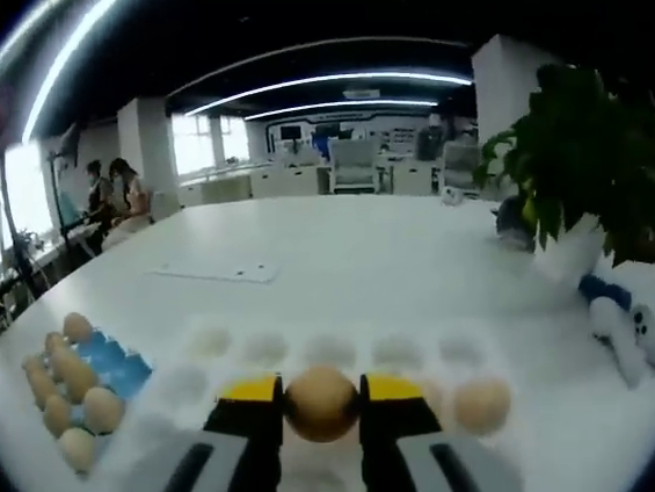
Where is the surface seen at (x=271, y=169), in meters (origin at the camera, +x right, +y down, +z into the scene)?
(-0.593, -0.825, 2.492)

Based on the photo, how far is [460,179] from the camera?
2112mm

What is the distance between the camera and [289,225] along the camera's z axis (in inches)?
22.84

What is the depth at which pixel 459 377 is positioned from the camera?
0.513 feet

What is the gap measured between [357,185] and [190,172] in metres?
4.21

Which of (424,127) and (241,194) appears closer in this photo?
(241,194)

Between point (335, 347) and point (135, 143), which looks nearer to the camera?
point (335, 347)

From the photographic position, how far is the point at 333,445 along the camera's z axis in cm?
12.3

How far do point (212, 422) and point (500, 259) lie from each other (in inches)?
17.52

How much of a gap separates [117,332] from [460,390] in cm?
40.2

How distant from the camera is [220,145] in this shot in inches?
208.09

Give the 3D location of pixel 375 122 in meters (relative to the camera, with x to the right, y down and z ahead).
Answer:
(1.243, -3.242, 5.710)

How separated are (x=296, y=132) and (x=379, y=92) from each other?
2388 mm

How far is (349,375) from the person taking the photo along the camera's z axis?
0.18 metres

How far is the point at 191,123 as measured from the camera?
453.8cm

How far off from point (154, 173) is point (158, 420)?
4.44 metres

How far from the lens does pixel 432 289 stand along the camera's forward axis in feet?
0.95

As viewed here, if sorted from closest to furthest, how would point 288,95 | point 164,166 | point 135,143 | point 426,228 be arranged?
point 426,228
point 135,143
point 164,166
point 288,95

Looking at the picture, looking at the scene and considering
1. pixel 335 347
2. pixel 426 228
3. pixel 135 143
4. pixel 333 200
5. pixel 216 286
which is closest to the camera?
pixel 335 347

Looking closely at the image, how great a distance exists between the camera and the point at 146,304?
0.29 m

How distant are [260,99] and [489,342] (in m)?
6.59

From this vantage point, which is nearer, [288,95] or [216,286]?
[216,286]

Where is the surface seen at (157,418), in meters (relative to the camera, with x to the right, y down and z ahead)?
(-0.118, 0.116, 0.104)
